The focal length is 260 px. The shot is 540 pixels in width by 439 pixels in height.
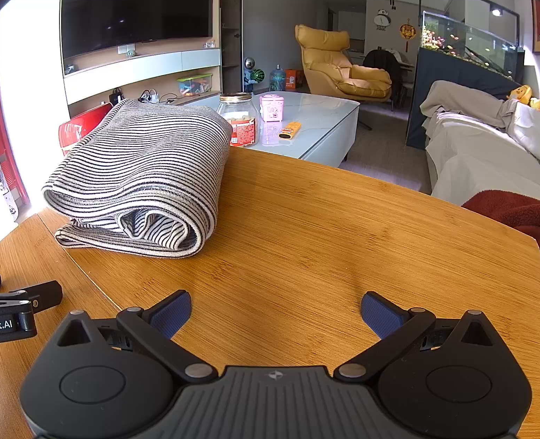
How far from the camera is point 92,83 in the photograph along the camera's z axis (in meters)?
1.34

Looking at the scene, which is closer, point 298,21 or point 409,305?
point 409,305

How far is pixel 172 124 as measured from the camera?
0.21 m

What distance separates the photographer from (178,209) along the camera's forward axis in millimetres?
151

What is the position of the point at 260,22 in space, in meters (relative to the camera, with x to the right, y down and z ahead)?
(-0.137, -2.622, 2.753)

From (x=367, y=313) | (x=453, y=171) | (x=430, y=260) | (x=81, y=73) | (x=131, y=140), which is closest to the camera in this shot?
(x=367, y=313)

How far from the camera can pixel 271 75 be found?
3443 millimetres

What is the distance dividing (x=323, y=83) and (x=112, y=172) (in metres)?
2.09

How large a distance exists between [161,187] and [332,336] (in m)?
0.13

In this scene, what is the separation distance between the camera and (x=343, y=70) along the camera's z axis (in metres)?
2.08

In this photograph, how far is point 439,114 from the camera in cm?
122.9

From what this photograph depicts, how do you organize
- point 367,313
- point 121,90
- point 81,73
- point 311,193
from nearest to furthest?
point 367,313
point 311,193
point 81,73
point 121,90

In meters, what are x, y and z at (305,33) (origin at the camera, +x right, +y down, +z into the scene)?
(0.316, -1.735, 1.967)

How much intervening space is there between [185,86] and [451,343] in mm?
2761

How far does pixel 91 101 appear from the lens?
1.51 metres

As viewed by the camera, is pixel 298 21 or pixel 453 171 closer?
pixel 453 171

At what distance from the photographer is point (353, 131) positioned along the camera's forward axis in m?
1.29

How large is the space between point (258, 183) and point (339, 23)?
636.4cm

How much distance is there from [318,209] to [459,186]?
0.67 metres

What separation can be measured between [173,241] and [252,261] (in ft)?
0.18

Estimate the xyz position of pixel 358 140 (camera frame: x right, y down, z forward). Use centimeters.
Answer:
(69.6, -62.8, 192.3)

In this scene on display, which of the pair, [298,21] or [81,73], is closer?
[81,73]

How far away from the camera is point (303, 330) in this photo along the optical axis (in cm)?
13.4
